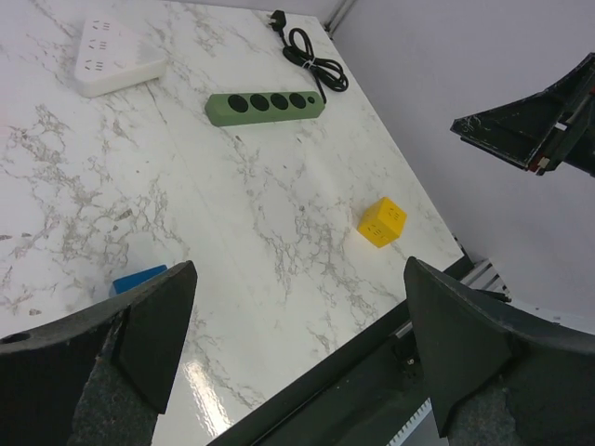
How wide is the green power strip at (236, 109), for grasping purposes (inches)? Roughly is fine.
approximately 2 in
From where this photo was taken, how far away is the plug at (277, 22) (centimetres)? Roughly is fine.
approximately 80 cm
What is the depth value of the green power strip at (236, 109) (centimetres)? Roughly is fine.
approximately 62 cm
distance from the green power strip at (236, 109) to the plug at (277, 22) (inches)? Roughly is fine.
approximately 12 in
